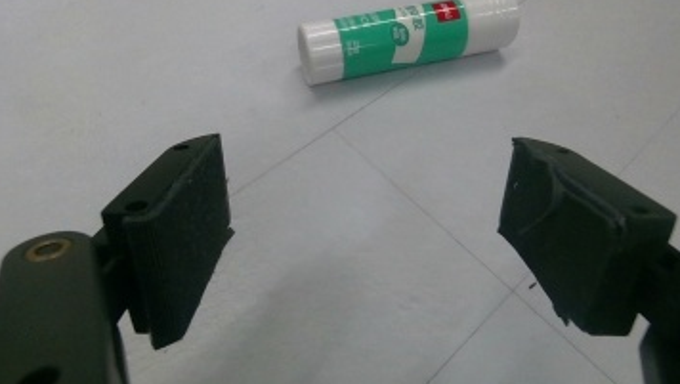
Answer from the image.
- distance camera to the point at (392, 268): 142 millimetres
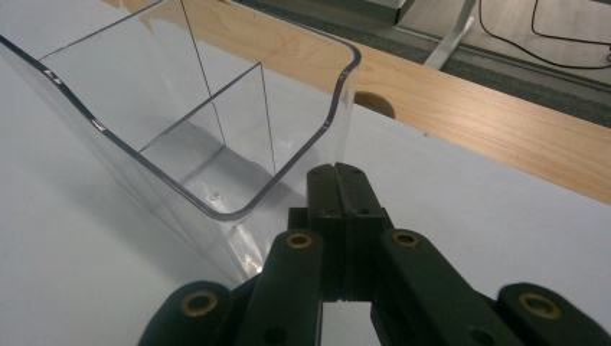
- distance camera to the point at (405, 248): 68 millimetres
